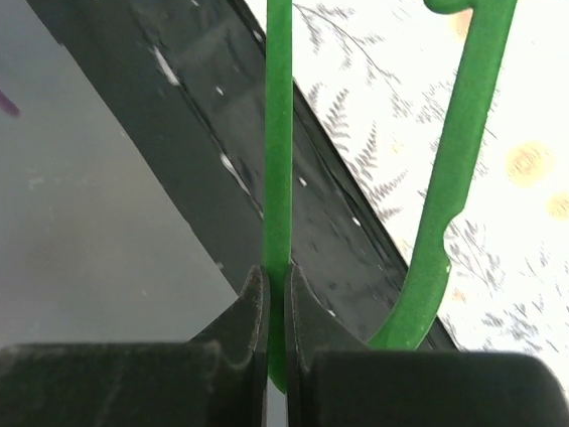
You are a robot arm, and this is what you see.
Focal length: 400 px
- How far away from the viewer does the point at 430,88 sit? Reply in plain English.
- 27.6 centimetres, roughly.
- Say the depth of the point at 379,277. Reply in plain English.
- It's about 31.7 centimetres away.
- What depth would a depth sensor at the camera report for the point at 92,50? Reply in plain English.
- It's roughly 29.1 centimetres from the lens.
